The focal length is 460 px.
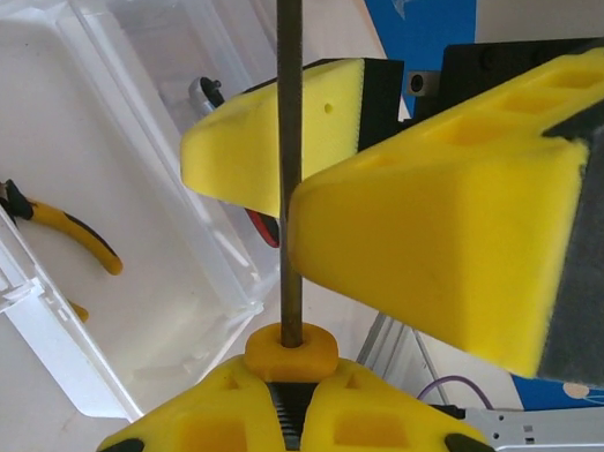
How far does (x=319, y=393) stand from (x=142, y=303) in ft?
1.004

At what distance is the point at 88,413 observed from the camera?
294mm

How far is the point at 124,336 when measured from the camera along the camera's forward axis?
333 millimetres

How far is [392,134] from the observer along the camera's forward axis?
151mm

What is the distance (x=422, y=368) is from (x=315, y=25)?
588 millimetres

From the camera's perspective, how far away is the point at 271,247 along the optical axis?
0.370m

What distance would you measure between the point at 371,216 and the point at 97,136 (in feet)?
1.149

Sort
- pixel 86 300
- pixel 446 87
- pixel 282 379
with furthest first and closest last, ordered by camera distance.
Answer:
pixel 86 300 > pixel 446 87 > pixel 282 379

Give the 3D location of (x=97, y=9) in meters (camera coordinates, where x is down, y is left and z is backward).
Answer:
(-0.148, 0.140, -0.302)

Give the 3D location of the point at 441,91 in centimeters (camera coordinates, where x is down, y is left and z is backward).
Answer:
(-4.2, -4.4, -14.2)

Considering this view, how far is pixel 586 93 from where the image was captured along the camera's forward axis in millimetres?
65

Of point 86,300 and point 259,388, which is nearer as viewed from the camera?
point 259,388

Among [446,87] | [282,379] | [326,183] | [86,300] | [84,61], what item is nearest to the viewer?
[326,183]

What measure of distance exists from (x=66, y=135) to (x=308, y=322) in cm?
33.3

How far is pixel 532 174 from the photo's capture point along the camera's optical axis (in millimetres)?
51

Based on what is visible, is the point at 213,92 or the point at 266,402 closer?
the point at 266,402

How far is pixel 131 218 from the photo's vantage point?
1.189ft

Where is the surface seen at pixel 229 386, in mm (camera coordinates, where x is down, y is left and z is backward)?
(29, 13, -81)

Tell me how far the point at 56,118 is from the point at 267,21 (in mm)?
193

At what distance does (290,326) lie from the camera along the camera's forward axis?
87 millimetres

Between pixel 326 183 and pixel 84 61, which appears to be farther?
pixel 84 61

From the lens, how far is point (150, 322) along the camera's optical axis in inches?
13.97
